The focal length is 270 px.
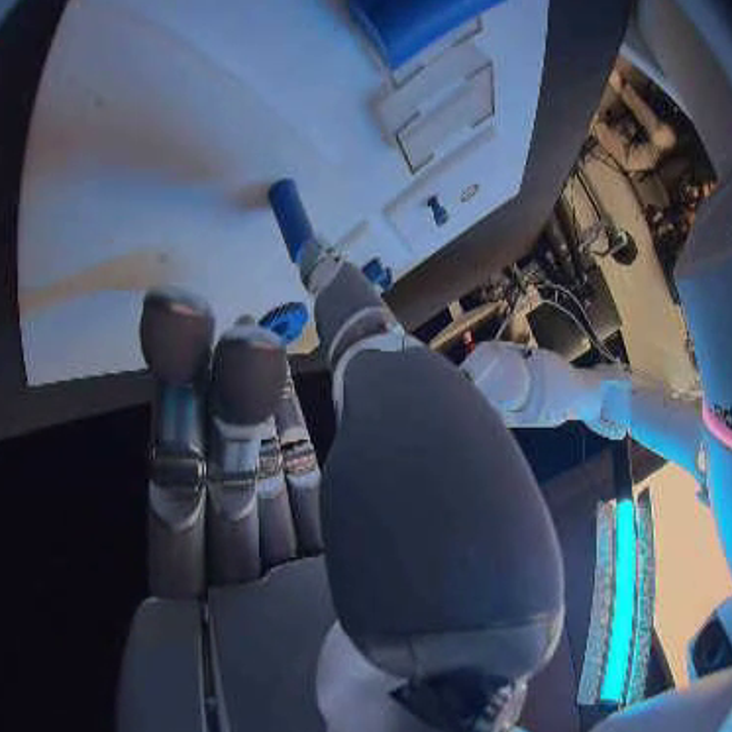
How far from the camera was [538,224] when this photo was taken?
481 mm

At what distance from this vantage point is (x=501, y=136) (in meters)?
0.19

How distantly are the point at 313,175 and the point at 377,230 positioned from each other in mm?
101

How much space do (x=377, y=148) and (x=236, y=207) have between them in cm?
9.3

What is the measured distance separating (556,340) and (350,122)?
60.21 inches

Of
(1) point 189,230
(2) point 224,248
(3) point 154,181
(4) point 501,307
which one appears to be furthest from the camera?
(4) point 501,307

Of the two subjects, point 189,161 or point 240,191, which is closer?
point 189,161

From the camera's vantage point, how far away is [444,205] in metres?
0.25

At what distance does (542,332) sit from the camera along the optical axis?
130.1cm

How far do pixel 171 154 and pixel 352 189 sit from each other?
0.12 m

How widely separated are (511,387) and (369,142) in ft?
1.10

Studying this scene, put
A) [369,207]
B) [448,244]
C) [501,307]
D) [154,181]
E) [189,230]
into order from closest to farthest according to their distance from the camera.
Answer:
[154,181] < [189,230] < [369,207] < [448,244] < [501,307]

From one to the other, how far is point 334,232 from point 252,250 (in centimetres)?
7.0

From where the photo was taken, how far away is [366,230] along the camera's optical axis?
22.9 centimetres

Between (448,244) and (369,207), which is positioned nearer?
(369,207)

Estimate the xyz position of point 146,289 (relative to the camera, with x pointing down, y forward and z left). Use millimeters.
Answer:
(-43, 131, 139)

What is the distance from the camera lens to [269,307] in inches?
9.81

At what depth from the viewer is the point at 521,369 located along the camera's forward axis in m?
0.37

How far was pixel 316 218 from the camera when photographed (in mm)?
183

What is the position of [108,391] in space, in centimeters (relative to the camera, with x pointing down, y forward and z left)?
(1.4, 18.8, 26.0)

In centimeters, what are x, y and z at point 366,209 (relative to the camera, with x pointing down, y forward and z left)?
(-10.2, 20.2, -0.1)

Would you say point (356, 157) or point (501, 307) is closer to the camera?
point (356, 157)

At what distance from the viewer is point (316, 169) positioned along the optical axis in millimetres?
145
